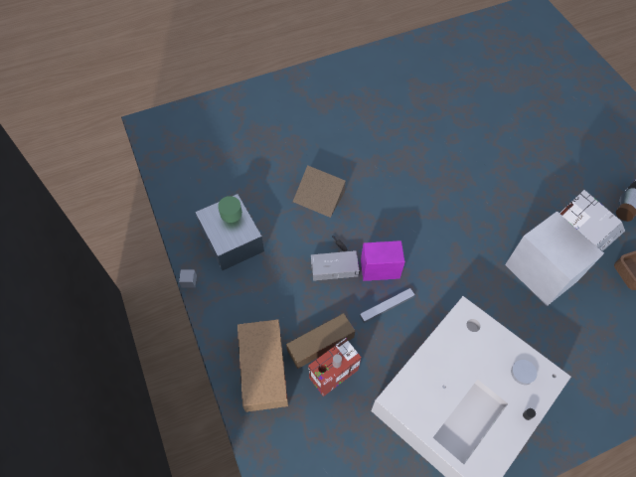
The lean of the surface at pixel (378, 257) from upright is 89°.
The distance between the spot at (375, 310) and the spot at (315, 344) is 11.8 cm.
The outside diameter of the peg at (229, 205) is 3.7 cm.
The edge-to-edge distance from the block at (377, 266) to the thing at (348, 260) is 0.7 cm.
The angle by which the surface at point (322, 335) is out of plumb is 90°.
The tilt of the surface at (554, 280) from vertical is 0°.
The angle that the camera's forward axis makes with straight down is 30°.
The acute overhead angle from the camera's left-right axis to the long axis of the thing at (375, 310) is 28°.
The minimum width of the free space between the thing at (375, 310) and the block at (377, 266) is 2.6 cm.
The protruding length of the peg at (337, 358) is 2.4 cm.
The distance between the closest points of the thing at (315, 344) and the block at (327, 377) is 1.2 cm.
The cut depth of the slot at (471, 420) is 1.9 cm.
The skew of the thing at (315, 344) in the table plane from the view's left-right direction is 30°.
